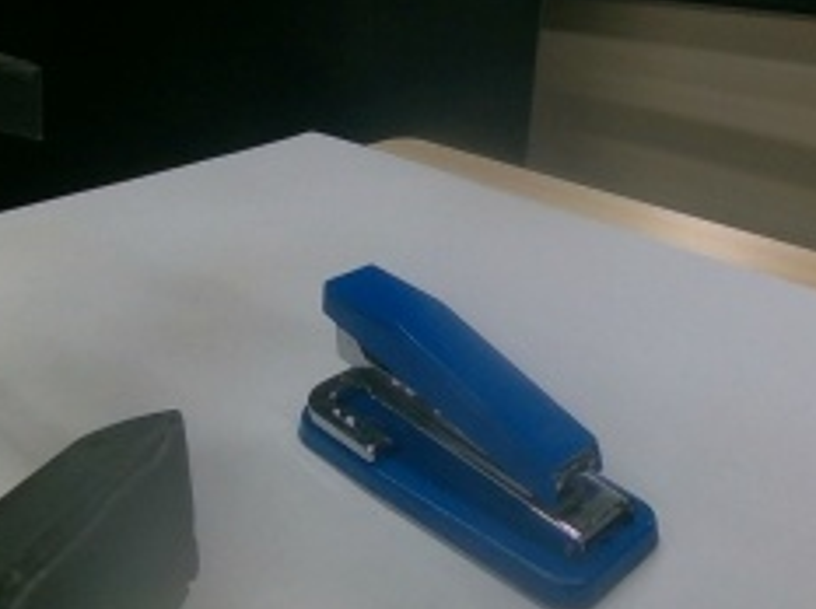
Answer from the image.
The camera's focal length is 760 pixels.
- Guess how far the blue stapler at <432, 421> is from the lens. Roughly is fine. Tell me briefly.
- 0.25 m.
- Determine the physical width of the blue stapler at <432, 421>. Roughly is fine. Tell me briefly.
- Maybe 0.06 m.
